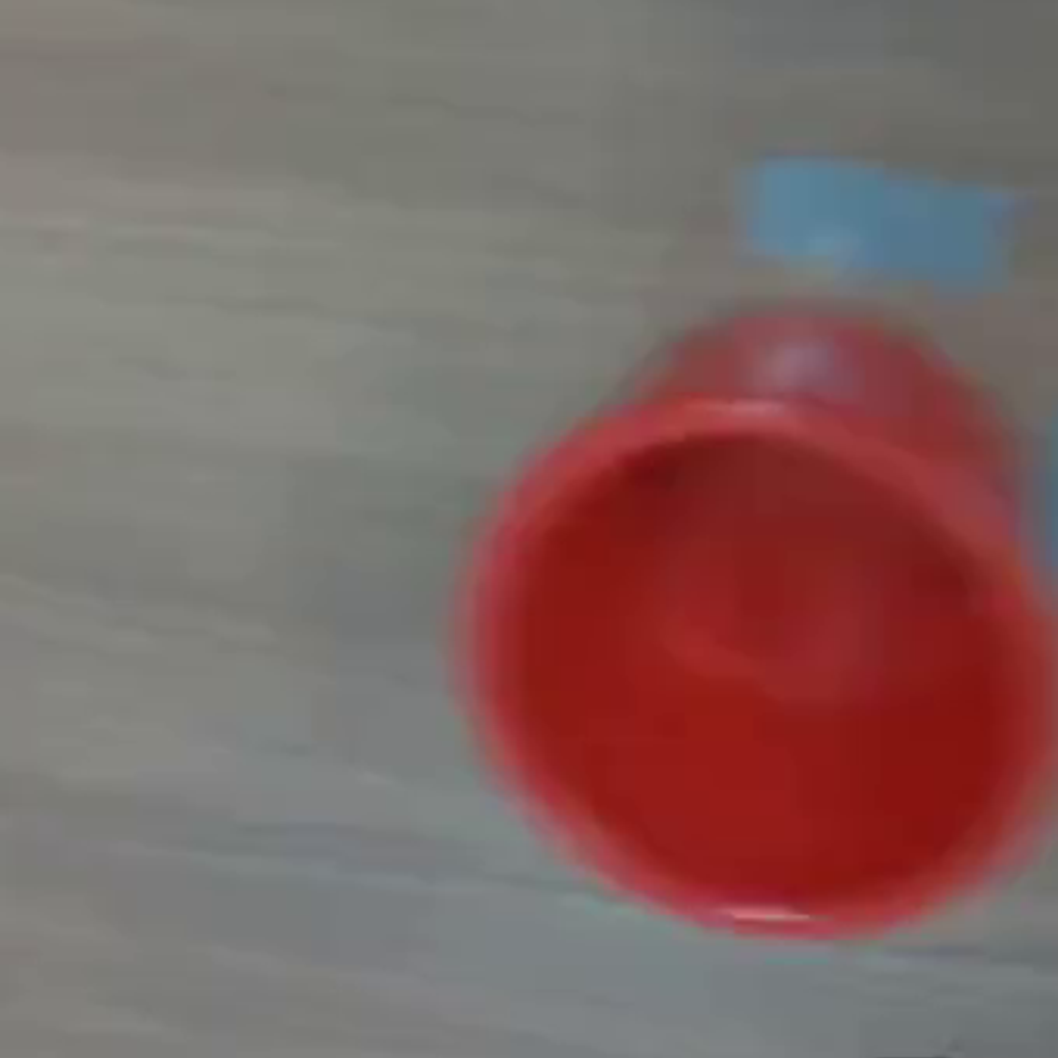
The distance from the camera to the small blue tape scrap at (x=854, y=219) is 335 millimetres.
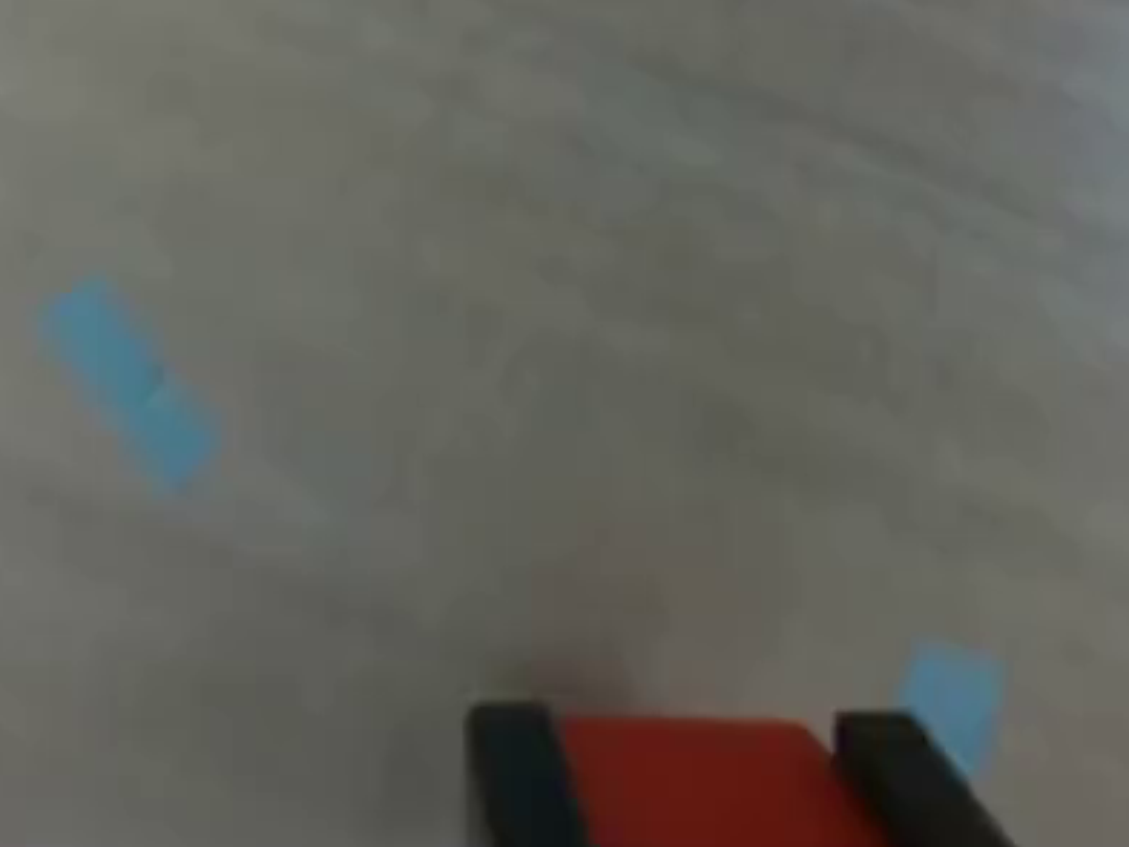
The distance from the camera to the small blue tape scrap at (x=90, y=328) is 182 millimetres.
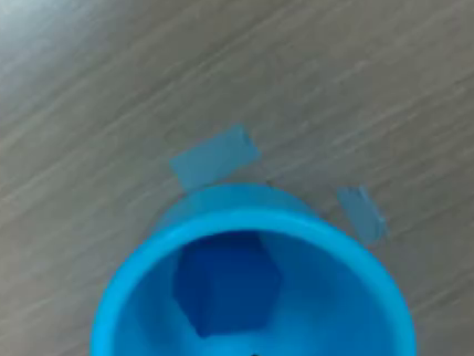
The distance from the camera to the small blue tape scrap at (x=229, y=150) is 271 millimetres.
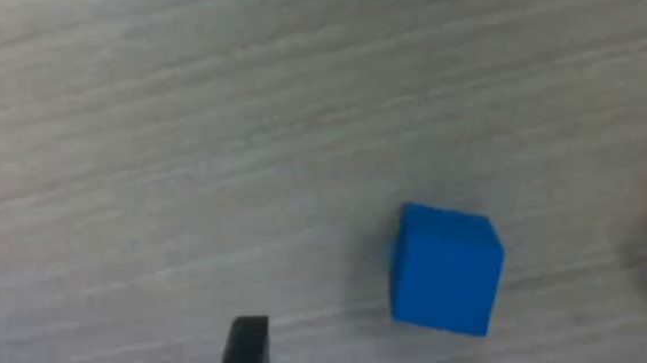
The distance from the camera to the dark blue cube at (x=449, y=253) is 184 millimetres.
